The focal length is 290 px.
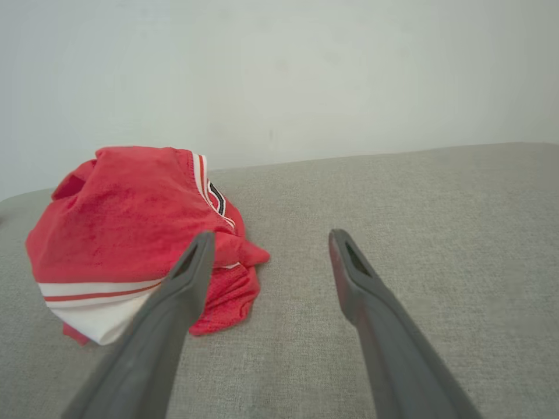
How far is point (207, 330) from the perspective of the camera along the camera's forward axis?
0.211 metres

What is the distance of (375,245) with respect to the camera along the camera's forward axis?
0.855ft

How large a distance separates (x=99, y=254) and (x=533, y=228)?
36.0 cm

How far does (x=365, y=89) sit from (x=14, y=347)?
0.611m

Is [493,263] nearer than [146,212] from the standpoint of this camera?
No

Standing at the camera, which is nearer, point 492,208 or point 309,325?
point 309,325

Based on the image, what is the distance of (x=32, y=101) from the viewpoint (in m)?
0.645

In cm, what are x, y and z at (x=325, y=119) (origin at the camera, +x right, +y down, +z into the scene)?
(9.1, -18.0, 58.6)

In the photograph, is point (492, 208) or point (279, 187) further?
point (279, 187)

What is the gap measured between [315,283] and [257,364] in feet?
0.260

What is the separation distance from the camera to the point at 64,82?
2.012 ft

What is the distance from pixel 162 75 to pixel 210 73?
100 mm

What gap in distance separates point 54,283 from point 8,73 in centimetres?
70.2

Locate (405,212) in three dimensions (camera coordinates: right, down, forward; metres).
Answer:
(0.131, 0.003, 0.295)

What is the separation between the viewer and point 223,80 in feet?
1.878

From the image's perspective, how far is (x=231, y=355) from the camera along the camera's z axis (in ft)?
0.658

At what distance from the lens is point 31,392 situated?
0.202 meters

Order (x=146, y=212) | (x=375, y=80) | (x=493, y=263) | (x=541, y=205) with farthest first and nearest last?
1. (x=375, y=80)
2. (x=541, y=205)
3. (x=493, y=263)
4. (x=146, y=212)

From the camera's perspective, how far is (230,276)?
0.221 m

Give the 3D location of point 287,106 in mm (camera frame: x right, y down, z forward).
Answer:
(17, -204, 581)

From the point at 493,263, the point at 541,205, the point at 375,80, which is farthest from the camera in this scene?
the point at 375,80

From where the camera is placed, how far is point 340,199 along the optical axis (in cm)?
33.3

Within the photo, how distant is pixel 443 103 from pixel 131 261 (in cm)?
58.4
